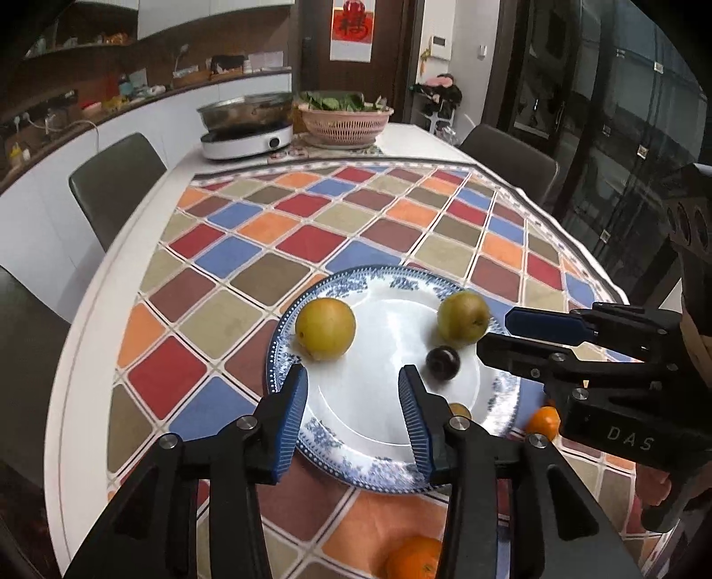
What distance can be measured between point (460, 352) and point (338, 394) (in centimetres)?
11.4

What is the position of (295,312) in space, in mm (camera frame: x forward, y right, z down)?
(239, -51, 9)

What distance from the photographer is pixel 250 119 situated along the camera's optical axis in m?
0.485

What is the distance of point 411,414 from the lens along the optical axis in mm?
98

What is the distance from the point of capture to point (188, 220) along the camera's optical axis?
1.196ft

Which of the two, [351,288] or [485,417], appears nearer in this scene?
[485,417]

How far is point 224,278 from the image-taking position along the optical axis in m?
0.283

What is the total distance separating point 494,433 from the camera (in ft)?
0.564

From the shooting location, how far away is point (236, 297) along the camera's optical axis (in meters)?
0.265

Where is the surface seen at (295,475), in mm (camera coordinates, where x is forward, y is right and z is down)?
(159, -40, 119)

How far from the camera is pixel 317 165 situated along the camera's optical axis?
0.520 meters

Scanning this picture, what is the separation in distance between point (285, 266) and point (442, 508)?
0.915ft

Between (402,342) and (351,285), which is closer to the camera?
(402,342)

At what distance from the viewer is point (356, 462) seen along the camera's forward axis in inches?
6.29

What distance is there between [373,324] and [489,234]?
0.268 metres

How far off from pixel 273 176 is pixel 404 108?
6.325 feet

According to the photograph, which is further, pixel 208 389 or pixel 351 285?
pixel 351 285

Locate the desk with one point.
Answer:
(89,339)
